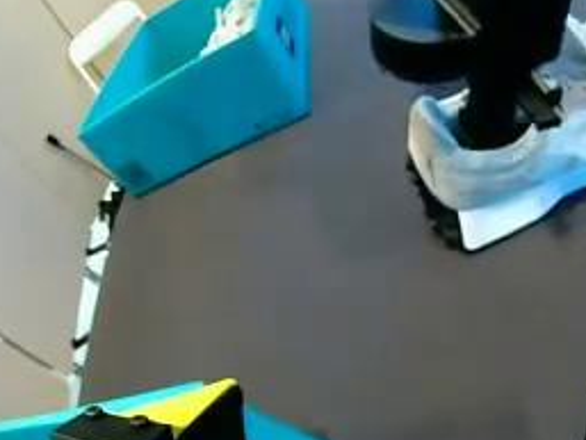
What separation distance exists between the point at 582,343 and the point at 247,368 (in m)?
0.28

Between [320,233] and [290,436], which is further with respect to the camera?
[320,233]

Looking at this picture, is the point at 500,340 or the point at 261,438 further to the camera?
the point at 500,340

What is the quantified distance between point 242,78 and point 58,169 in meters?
1.86

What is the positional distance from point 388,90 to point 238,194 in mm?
221

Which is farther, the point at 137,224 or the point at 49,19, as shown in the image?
the point at 49,19

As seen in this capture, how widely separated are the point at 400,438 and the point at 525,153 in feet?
0.72

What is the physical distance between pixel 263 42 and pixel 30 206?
5.689ft

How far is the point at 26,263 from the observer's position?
1732mm

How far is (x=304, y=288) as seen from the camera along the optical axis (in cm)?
43.9

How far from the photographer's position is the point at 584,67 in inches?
11.65

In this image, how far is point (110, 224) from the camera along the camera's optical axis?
2.20 m

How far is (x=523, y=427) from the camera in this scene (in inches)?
10.57

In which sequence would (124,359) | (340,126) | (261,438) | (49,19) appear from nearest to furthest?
(261,438) → (124,359) → (340,126) → (49,19)

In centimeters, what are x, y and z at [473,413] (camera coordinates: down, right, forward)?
(13.4, 11.6, 29.3)

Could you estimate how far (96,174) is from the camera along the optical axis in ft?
7.77

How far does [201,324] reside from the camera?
482 mm

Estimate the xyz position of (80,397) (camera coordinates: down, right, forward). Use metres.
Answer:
(0.209, -0.268, 0.520)

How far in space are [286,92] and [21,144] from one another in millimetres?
1813

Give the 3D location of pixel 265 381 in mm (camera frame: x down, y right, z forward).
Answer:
(138, -28, 401)

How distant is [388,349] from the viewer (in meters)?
0.36

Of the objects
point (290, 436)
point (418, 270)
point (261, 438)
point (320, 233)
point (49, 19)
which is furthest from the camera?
point (49, 19)

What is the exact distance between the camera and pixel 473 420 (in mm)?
290
